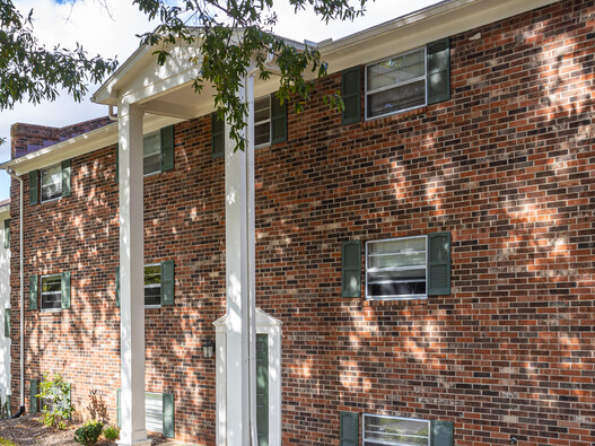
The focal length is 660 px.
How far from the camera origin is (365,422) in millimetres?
10300

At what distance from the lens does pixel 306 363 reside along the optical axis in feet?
35.8

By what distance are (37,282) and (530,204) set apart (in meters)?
12.1

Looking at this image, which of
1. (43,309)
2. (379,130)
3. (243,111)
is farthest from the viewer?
(43,309)

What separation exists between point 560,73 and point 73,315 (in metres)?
11.2

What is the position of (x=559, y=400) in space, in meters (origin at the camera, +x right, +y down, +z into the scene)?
(3.13, 2.19, 8.66)

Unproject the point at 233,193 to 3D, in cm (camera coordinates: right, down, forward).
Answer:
(-101, -44, 1020)

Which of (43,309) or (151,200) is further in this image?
(43,309)

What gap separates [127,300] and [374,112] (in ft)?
16.8

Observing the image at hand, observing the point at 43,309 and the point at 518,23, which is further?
the point at 43,309

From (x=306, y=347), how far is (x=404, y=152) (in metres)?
3.42

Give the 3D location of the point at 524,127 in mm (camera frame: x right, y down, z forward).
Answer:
(2800, -1188, 9201)

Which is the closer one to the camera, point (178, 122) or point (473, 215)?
point (473, 215)

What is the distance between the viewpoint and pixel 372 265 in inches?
412

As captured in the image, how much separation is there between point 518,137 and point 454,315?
97.3 inches

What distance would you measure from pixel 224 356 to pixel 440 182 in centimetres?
498

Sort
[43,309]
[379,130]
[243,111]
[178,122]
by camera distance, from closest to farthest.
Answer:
[243,111] < [379,130] < [178,122] < [43,309]

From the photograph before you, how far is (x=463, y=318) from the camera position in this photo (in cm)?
949

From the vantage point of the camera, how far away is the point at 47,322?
15887 mm

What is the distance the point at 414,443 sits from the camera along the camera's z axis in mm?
9829

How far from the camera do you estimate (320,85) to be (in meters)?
11.1

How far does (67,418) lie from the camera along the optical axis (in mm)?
14529

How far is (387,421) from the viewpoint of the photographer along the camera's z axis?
1011 cm
